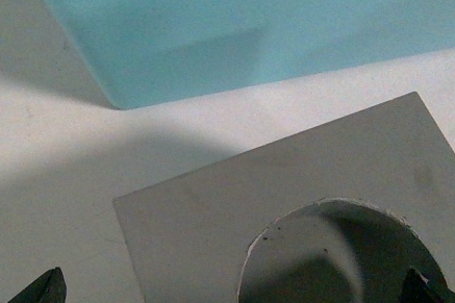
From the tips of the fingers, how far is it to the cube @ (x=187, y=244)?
about 1.2 cm

